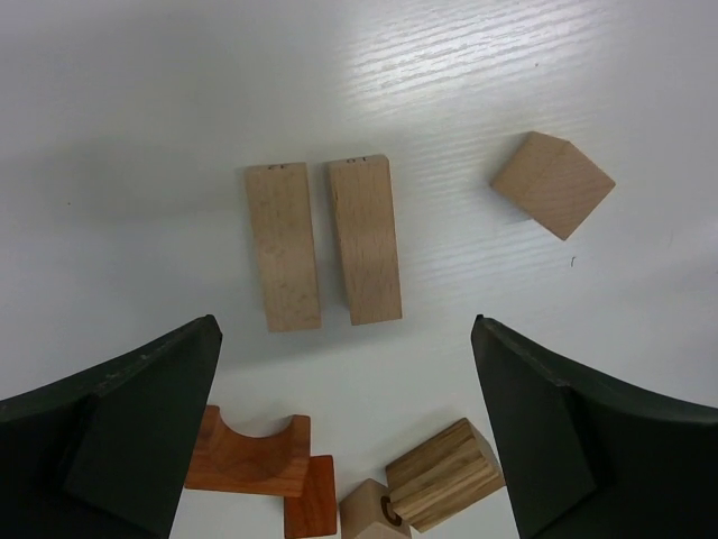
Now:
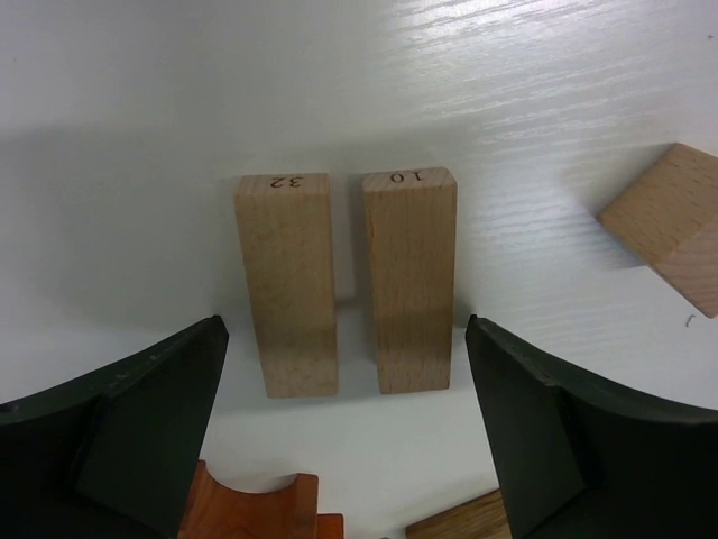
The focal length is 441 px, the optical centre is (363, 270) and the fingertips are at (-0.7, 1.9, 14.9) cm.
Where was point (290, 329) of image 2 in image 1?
[283, 272]
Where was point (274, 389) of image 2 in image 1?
[273, 324]
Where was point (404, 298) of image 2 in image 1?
[362, 244]
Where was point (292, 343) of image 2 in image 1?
[285, 283]
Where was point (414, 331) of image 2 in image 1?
[372, 271]
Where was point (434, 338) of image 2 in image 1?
[387, 276]
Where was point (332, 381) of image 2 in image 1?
[316, 315]
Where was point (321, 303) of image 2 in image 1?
[305, 251]
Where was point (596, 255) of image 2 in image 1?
[494, 211]
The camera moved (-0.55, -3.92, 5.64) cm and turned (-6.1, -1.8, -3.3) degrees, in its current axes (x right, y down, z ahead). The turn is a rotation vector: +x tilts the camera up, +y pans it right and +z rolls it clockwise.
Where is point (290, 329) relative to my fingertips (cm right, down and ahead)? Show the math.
Match in image 1: (283, 272)
Lens distortion: small
Without the rotation = (283, 272) rotated by (6.1, 1.8, 3.3) degrees = (298, 221)
Parallax in y = 221 - 329 = -108 px
Pixels from centre = 221 - 270 = -49 px
Depth = (focal length * move down - pixels from centre * move ahead) / parallax = (441 * (-3.92) - (-49) * 5.64) / (-108) = (-1728.72 - (-276.36)) / (-108) = -1452.36 / (-108) = 13.4 cm
Right of the camera = (x - centre x) * depth / focal length = (290 - 363) * 13.4 / 441 = -2.2 cm
Down from the camera = (y - centre y) * depth / focal length = (329 - 270) * 13.4 / 441 = 1.8 cm
Offset = (right, down, depth) - fingertips = (-2.2, 1.8, 13.4) - (-0.7, 1.9, 14.9) = (-1.5, -0.1, -1.5) cm
Would closing now pinch that exact spot? maybe
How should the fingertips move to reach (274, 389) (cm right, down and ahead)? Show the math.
Match in image 1: (273, 324)
Lens distortion: small
Without the rotation = (273, 324) rotated by (6.1, 1.8, 3.3) degrees = (286, 272)
Parallax in y = 272 - 389 = -117 px
Pixels from centre = 272 - 270 = 2 px
Depth = (focal length * move down - pixels from centre * move ahead) / parallax = (441 * (-3.92) - 2 * 5.64) / (-117) = (-1728.72 - 11.28) / (-117) = -1740 / (-117) = 14.9 cm
Right of the camera = (x - centre x) * depth / focal length = (274 - 363) * 14.9 / 441 = -3.0 cm
Down from the camera = (y - centre y) * depth / focal length = (389 - 270) * 14.9 / 441 = 4.0 cm
Offset = (right, down, depth) - fingertips = (-3.0, 4.0, 14.9) - (-0.7, 1.9, 14.9) = (-2.3, 2.1, 0.0) cm
Would closing now pinch that exact spot? maybe
